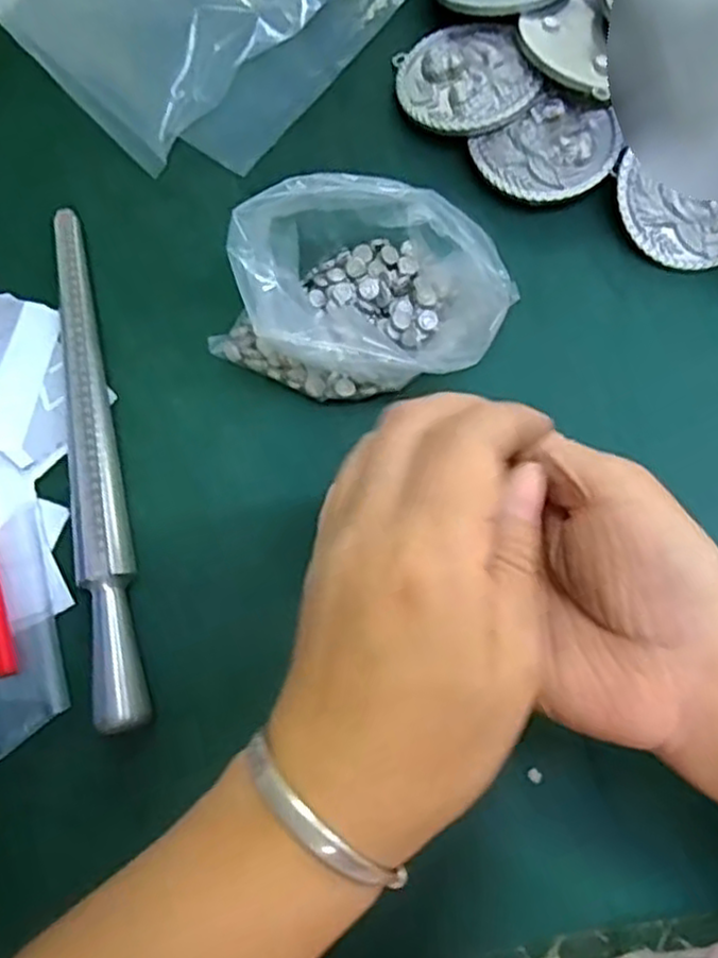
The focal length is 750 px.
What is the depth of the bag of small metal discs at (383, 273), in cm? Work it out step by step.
Edges: (237, 287), (517, 287)
Physical size: about 12.0 cm
Apparent size = 517 - 237 = 280 px
Depth = focal length * physical size / apparent size = 750 * 12.0 / 280 = 32.1 cm
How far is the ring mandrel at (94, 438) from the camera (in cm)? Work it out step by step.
Edges: (64, 207), (124, 732)
Physical size: about 22.9 cm
Apparent size = sqrt((124 - 64)^2 + (732 - 207)^2) = 528 px
Depth = focal length * physical size / apparent size = 750 * 22.9 / 528 = 32.5 cm
